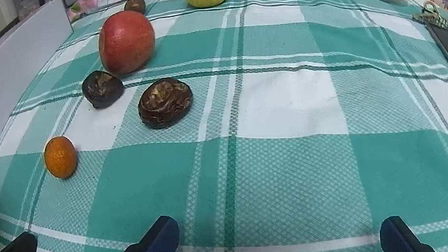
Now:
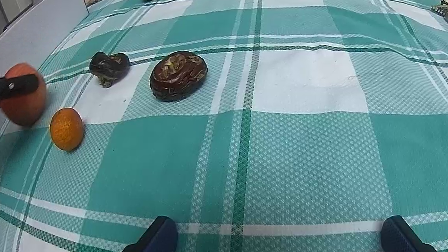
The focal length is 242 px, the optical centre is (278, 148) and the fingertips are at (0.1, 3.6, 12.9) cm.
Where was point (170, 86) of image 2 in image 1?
[158, 115]
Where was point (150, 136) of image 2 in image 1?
[142, 164]
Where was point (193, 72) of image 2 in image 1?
[180, 100]
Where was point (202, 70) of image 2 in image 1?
[187, 97]
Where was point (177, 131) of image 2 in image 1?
[167, 158]
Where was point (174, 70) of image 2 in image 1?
[161, 99]
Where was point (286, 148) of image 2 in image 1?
[270, 173]
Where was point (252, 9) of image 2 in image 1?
[234, 28]
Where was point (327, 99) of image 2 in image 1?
[308, 122]
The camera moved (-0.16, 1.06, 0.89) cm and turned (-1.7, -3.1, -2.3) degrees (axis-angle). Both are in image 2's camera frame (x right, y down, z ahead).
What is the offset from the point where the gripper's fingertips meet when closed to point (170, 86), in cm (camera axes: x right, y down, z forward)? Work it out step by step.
Same point in image 1: (158, 115)
Lens distortion: too large to triangulate
Depth by eye ≈ 14.9 cm
Right of the camera ≈ -7.3 cm
Down from the camera ≈ -4.2 cm
From the fingertips = (right, down, depth) − fingertips = (-7.3, -4.2, 14.9) − (0.1, 3.6, 12.9) = (-7.4, -7.8, 2.0) cm
Between the fingers? no
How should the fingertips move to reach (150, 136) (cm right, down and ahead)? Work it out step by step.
Same point in image 1: (142, 164)
Lens distortion: too large to triangulate
Depth by eye ≈ 14.1 cm
Right of the camera ≈ -8.3 cm
Down from the camera ≈ -0.7 cm
From the fingertips = (right, down, depth) − fingertips = (-8.3, -0.7, 14.1) − (0.1, 3.6, 12.9) = (-8.4, -4.3, 1.2) cm
Between the fingers? no
